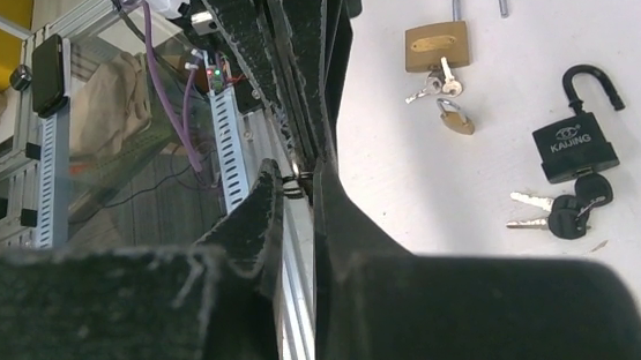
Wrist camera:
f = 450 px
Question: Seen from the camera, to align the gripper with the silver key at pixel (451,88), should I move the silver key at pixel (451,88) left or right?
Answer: left

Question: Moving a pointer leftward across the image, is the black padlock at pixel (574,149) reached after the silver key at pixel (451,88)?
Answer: no

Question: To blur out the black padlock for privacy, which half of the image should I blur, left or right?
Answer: right

